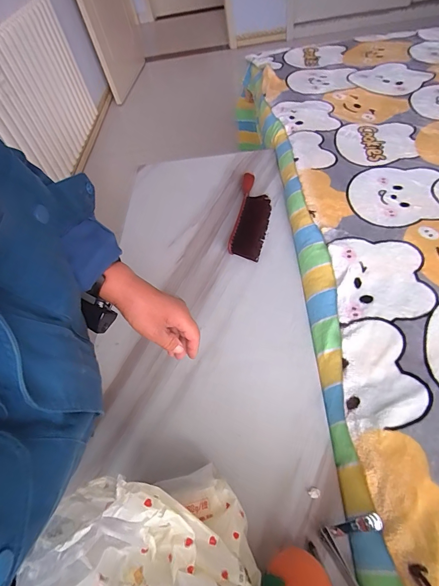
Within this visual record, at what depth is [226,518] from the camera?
16.23 inches

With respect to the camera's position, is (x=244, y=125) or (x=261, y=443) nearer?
(x=261, y=443)

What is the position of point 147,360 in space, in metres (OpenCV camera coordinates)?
(-0.122, 0.114, 0.596)

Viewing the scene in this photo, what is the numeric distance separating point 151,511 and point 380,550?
26.4cm

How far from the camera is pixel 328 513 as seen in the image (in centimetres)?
44.3

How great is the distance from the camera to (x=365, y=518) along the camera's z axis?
15.95 inches

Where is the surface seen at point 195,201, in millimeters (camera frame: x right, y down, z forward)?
(-60, -235, 856)

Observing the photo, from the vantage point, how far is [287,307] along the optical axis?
2.042 feet

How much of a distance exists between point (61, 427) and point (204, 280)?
47.8cm

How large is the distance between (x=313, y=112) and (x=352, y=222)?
44.2 centimetres

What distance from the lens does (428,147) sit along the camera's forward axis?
0.80 m

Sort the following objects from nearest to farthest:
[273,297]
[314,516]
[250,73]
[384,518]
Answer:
[384,518] < [314,516] < [273,297] < [250,73]

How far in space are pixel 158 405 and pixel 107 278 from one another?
256 mm

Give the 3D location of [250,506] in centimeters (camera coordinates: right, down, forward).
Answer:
(4.1, 27.7, 45.6)

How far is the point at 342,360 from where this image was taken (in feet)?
1.72

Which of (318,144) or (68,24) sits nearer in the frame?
(318,144)

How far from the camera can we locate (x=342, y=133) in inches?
34.04

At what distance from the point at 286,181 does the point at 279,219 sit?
118mm

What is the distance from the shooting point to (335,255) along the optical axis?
62.0cm

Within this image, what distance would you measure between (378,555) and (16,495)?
394mm

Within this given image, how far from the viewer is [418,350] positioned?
502 mm

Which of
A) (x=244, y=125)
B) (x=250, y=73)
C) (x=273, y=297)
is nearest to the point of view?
(x=273, y=297)

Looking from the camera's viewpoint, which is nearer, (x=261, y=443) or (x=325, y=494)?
(x=325, y=494)
